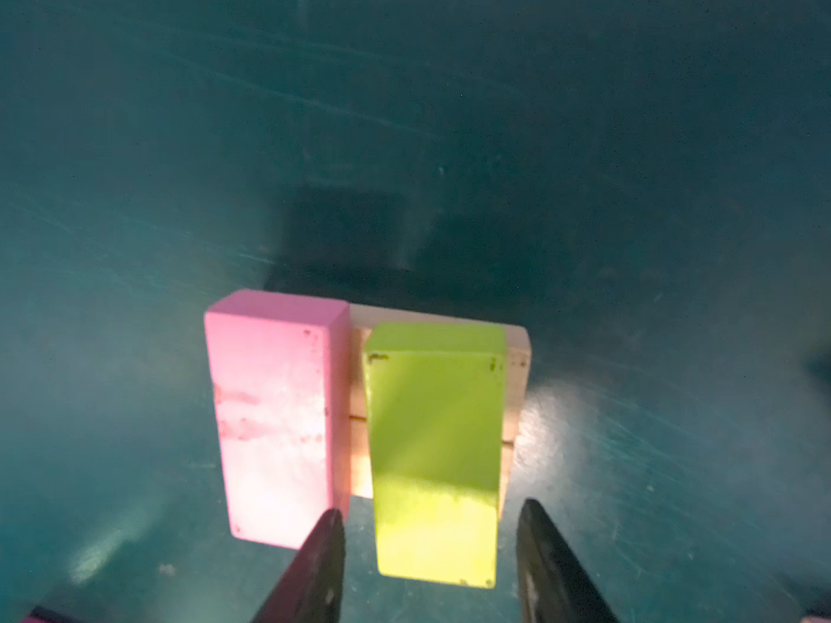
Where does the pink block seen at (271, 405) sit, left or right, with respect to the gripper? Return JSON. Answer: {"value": "left"}
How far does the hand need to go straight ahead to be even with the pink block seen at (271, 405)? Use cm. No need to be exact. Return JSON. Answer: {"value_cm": 1}
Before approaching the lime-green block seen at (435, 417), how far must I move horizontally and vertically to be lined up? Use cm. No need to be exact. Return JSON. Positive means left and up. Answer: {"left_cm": 0, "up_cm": 3}
